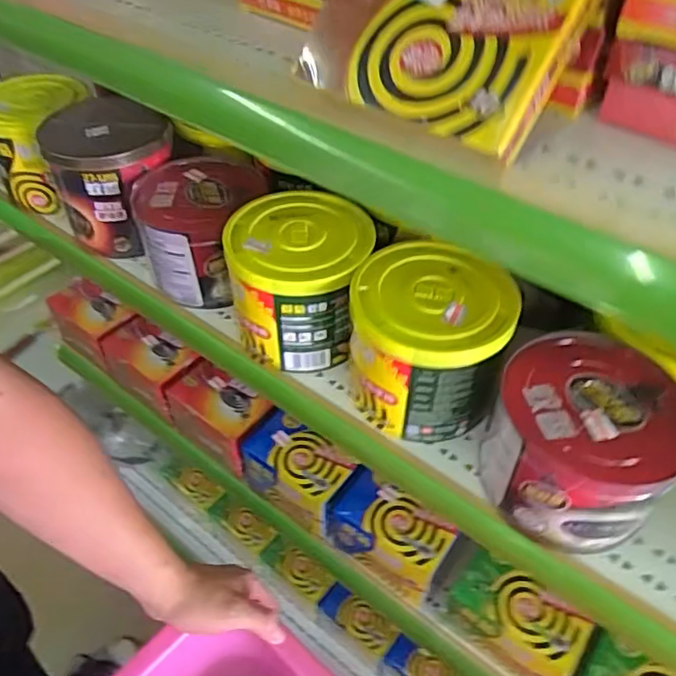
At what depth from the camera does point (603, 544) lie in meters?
0.445

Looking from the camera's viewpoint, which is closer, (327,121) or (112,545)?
(327,121)

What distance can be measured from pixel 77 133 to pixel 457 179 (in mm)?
492

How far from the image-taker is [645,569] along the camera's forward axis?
0.447m

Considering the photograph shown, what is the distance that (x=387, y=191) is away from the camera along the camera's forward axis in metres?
0.330

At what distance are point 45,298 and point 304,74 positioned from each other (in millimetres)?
755

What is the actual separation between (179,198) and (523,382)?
38.2cm

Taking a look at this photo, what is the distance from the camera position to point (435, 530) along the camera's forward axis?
69.0 centimetres

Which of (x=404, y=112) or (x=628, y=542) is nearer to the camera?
(x=404, y=112)

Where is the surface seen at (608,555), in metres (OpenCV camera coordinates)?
(0.205, 0.165, 0.454)

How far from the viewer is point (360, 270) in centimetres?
50.2

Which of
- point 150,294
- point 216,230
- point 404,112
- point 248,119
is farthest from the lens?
point 150,294

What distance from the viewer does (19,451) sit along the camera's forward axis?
41.9cm

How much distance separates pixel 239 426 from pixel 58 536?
1.157 feet

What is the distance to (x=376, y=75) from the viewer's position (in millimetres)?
318

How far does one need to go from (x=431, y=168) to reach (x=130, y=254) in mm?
466

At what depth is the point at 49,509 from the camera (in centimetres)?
43.5

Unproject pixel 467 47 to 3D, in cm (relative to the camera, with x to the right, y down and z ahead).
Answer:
(6.4, -14.5, 29.8)

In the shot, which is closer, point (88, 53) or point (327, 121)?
point (327, 121)

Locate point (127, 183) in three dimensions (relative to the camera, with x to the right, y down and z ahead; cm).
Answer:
(-21.5, -15.8, 61.3)

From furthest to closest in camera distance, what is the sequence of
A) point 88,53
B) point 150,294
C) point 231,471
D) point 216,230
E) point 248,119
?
point 231,471
point 150,294
point 216,230
point 88,53
point 248,119

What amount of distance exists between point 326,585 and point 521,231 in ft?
2.907

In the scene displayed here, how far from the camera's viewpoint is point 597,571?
44.6 centimetres
